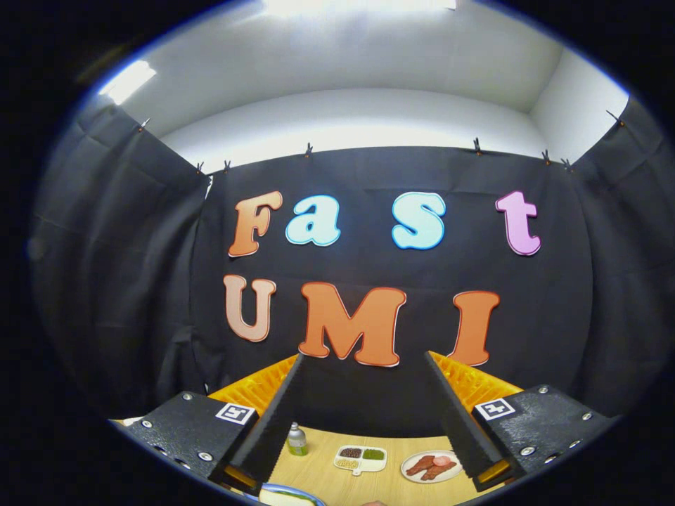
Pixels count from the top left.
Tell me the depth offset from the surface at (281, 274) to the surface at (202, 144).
82.9 cm
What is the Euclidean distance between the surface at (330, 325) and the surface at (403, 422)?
52.1 cm
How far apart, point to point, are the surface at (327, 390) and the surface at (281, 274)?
56.0 cm
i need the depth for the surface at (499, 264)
65.3 cm
